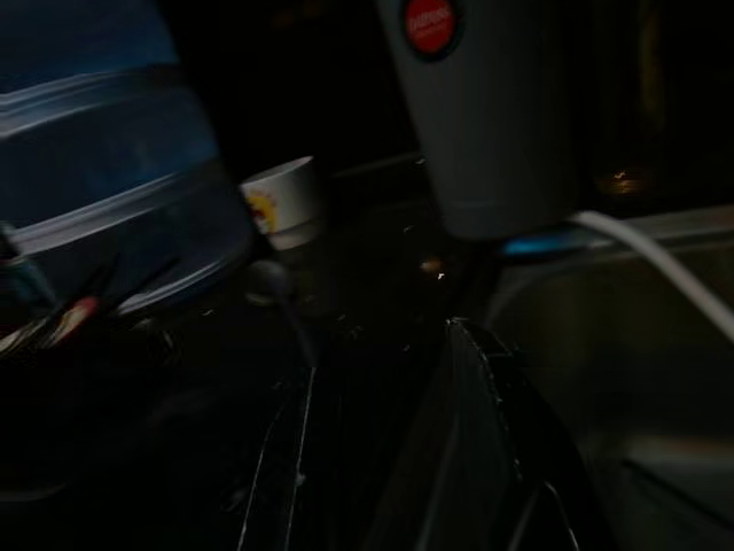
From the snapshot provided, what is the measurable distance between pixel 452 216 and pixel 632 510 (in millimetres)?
268

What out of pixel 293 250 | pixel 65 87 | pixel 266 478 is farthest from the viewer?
pixel 293 250

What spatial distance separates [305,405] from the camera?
80 millimetres

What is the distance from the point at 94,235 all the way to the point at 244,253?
154 mm

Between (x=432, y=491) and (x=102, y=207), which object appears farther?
(x=102, y=207)

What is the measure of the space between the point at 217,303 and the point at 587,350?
326 mm

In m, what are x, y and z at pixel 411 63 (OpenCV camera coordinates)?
(0.030, -0.143, 0.333)

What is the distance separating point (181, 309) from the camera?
456 mm

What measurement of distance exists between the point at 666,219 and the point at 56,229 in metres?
0.542

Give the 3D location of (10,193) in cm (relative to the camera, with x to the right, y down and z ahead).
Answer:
(-34.8, -6.5, 44.3)

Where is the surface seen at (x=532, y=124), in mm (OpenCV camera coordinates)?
(117, -98, 328)

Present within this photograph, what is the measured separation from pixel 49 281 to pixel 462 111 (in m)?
0.463

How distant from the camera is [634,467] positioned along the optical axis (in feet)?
1.223

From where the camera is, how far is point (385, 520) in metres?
0.174

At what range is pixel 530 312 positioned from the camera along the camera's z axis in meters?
0.344

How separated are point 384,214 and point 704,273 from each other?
0.309 meters

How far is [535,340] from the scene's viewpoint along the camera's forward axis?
0.345 metres

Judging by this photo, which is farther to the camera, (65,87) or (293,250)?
(293,250)

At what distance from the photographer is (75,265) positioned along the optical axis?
19.27 inches

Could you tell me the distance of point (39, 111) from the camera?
16.10 inches

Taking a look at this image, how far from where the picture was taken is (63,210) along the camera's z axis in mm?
470

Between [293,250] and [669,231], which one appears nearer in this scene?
[669,231]

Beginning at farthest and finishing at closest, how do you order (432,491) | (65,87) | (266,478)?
(65,87)
(432,491)
(266,478)
